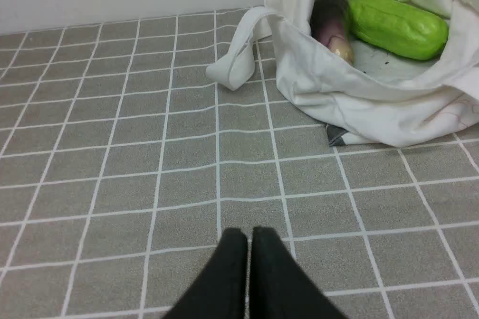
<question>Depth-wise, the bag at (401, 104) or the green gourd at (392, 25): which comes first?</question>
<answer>The bag</answer>
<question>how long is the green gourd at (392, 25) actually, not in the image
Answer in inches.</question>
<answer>3.9 inches</answer>
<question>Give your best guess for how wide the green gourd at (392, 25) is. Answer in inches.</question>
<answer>1.8 inches</answer>
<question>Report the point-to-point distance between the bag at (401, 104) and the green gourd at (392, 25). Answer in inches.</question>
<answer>4.3 inches</answer>
